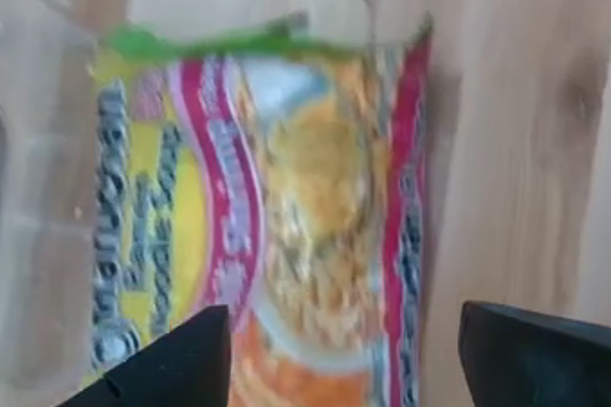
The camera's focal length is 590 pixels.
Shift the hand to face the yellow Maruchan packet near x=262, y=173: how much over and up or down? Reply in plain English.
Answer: Approximately 0.7 inches left and 0.5 inches up.
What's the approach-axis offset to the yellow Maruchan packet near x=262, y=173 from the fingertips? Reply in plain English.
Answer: Approx. 2.9 inches.
